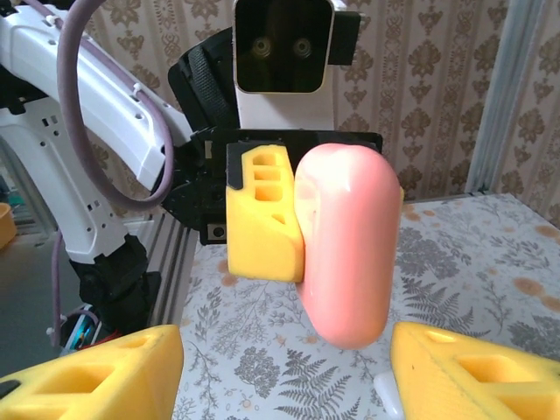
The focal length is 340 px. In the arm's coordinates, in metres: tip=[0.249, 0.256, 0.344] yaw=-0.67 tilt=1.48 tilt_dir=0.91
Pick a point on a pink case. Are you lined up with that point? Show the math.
Pink case: at (348, 201)
Going straight down, the gripper lands: below the image
Error right in the image ≈ 0.016 m
Error up in the image ≈ 0.009 m
Image right, in the arm's axes = (cos(yaw), sin(yaw)) = (cos(-0.67), sin(-0.67)) = (0.784, -0.621)
Image up, in the arm's axes = (-sin(yaw), cos(yaw)) = (0.621, 0.784)
Move = error right × image right + error up × image up = 0.016 × (0.784, -0.621) + 0.009 × (0.621, 0.784) = (0.018, -0.003) m
Target = tip + move = (0.249, 0.256) + (0.018, -0.003) = (0.267, 0.253) m
Distance to move = √(0.018² + (-0.003)²) = 0.018 m
Lined up (within 0.02 m)? 0.018 < 0.02, so yes
